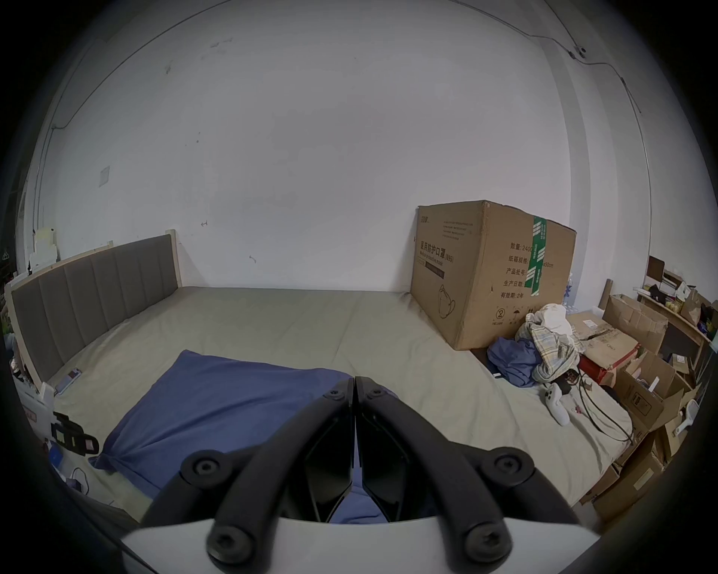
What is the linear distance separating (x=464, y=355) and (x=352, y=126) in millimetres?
1198

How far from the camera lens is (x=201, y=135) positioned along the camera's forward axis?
840mm

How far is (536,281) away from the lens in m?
0.60

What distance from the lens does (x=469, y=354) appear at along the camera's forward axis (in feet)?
2.09

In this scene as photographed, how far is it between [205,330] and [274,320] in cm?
28.7

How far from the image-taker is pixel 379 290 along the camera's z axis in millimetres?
1244

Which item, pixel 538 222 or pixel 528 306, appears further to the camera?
pixel 528 306

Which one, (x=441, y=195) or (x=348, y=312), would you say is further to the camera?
(x=441, y=195)

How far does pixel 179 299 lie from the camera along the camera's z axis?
0.91 metres

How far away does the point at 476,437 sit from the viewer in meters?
0.34

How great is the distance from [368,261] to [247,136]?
102.7 cm

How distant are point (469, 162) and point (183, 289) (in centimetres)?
193.8

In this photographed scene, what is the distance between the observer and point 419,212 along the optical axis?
3.541 feet

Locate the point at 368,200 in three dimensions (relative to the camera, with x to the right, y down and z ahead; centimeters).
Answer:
(5.0, -46.7, 107.5)

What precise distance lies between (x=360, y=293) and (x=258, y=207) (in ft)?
2.45

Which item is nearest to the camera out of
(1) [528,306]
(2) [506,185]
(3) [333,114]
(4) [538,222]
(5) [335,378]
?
(5) [335,378]

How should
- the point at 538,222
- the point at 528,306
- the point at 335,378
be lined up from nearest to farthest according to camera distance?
the point at 335,378
the point at 538,222
the point at 528,306

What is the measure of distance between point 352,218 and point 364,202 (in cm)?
11.1

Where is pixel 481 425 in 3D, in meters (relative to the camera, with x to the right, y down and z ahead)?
(0.275, 0.312, 0.362)

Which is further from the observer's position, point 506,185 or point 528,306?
point 506,185

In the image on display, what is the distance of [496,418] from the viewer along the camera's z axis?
0.37 metres

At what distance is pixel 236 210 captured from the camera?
1.03 metres

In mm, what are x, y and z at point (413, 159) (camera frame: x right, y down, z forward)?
(295, -706, 1005)
